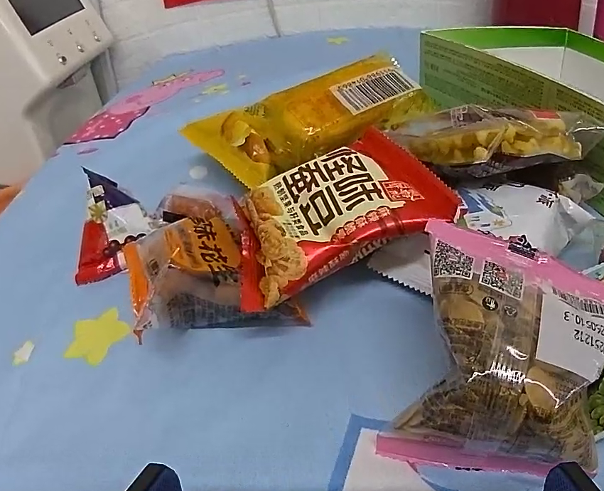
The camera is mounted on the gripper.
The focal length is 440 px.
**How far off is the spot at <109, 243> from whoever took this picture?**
The distance from the camera to the spot at <109, 243> comes out to 0.239 m.

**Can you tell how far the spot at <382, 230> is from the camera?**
In camera coordinates, the spot at <382, 230> has a depth of 0.178 m.

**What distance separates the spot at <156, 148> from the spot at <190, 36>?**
In the real scene, the spot at <156, 148> and the spot at <190, 36> are separated by 0.428 m, point to point.

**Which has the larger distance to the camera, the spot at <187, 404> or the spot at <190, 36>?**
Depth comparison of the spot at <187, 404> and the spot at <190, 36>: the farther is the spot at <190, 36>.

